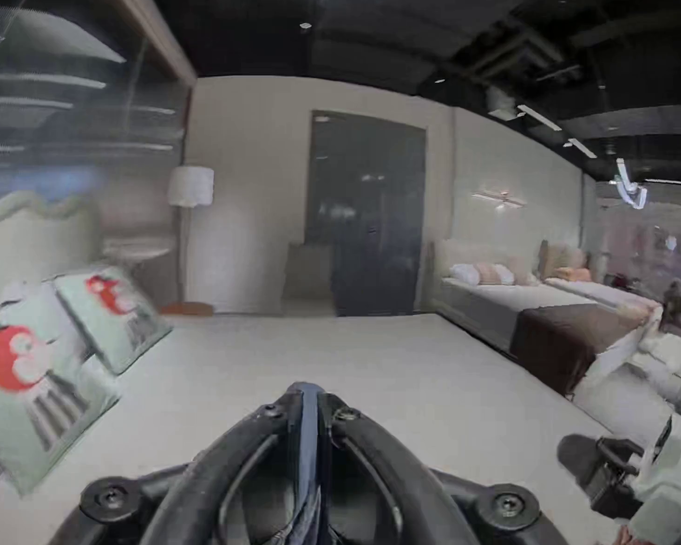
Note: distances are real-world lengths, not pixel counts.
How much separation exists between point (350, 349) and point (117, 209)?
5.574 feet

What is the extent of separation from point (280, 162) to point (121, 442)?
2.776 m

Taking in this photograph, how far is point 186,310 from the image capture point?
5.255 ft

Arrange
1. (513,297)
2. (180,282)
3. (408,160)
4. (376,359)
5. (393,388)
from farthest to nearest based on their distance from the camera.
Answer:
(408,160)
(180,282)
(513,297)
(376,359)
(393,388)

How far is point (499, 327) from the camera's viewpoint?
199.8cm

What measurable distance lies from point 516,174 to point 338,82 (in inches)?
115.14

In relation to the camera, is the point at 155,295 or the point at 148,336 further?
the point at 155,295

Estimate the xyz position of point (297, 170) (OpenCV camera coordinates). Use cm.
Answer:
(-45.4, -110.8, 271.0)

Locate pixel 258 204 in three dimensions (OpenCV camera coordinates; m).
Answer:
(-0.853, -0.734, 2.658)

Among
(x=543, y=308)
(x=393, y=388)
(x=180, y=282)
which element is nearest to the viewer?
(x=393, y=388)

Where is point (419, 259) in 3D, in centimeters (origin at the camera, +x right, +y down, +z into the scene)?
(100.2, -16.9, 325.6)

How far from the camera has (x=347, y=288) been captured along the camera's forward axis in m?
3.085

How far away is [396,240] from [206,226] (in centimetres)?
217.0

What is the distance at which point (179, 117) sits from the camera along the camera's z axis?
2.125 m

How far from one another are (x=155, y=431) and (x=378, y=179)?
3032 mm

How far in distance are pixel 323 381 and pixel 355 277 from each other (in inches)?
91.75

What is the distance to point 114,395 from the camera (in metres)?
0.493

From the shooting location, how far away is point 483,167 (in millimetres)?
3225

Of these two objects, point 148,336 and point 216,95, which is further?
point 216,95

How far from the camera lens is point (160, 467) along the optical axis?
348mm

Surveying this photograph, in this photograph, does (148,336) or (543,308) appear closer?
(148,336)

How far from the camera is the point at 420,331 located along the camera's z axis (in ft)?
4.132

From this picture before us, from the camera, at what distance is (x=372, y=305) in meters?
3.208
